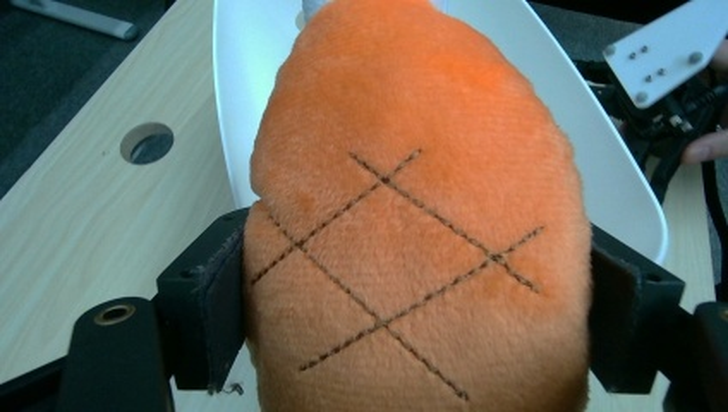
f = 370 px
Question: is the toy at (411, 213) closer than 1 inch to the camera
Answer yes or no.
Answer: No

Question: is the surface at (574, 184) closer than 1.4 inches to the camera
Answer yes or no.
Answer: No

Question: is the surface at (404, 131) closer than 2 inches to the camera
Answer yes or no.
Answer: No

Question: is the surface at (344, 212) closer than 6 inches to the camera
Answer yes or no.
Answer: Yes

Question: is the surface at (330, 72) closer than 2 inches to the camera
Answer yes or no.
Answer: No

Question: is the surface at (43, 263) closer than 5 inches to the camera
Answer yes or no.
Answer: No

